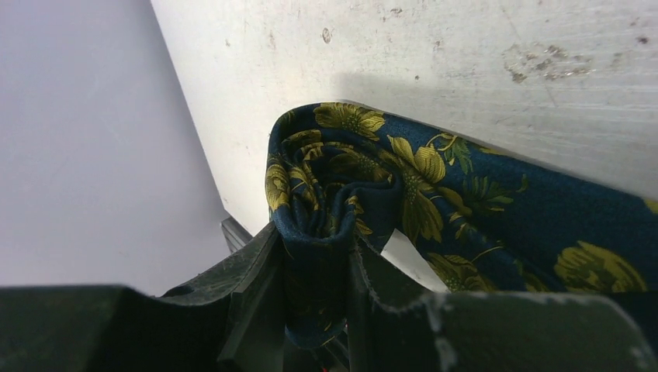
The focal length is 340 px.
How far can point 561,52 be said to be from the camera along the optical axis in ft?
0.287

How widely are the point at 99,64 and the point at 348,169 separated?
44.3 cm

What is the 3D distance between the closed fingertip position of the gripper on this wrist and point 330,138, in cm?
4.5

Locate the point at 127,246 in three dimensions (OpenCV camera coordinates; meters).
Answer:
(-0.311, 0.087, 0.520)

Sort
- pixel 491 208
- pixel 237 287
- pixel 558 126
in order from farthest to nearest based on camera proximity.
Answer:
1. pixel 491 208
2. pixel 558 126
3. pixel 237 287

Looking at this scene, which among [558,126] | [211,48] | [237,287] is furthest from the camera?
[211,48]

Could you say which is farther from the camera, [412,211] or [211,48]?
[211,48]

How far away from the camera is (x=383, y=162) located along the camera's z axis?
153 mm

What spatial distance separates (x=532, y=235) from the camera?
0.350 feet

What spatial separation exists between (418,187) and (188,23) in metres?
0.308

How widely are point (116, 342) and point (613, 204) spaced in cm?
11.1

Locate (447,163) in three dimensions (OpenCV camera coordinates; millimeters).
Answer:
(45, -10, 125)

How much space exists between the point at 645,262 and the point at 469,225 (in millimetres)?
48

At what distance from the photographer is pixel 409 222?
0.487 ft

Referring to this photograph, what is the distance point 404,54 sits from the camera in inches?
5.09

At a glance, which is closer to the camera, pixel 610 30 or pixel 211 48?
pixel 610 30

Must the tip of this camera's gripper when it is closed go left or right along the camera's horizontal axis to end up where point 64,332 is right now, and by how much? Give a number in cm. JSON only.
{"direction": "left", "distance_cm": 2.0}

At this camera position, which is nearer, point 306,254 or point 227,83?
point 306,254

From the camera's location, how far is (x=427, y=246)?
0.142 m

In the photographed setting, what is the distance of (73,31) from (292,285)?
482mm

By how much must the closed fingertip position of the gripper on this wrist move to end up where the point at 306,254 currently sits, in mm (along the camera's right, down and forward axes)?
(-1, 4, -41)

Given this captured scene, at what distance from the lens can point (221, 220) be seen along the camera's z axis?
597 millimetres

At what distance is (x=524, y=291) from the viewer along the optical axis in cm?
10.8

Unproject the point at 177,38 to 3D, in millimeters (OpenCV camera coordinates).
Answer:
(-172, -175, 383)

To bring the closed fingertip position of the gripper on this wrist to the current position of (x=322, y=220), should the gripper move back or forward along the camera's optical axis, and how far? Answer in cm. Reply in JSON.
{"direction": "back", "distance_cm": 2.2}

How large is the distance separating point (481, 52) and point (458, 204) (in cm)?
5.4

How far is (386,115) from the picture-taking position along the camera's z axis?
0.483 feet
